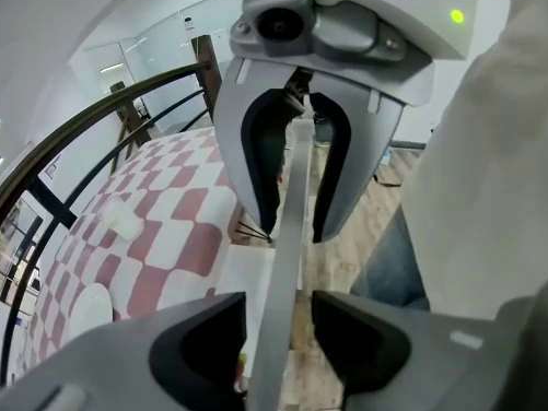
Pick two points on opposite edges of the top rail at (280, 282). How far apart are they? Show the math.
Real span ≈ 1.6 cm
Edge pixels: (270, 280), (296, 285)
Span in pixels = √((296 − 270)² + (285 − 280)²) = 26 px
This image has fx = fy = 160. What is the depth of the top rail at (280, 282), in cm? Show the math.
Depth = focal length × real span / span in pixels = 160 × 1.6 / 26 = 9.8 cm
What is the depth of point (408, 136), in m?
1.439
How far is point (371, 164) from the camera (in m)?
0.096
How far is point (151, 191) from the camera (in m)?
0.349
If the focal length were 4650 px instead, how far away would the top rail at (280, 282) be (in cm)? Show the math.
Depth = focal length × real span / span in pixels = 4650 × 1.6 / 26 = 286.2 cm
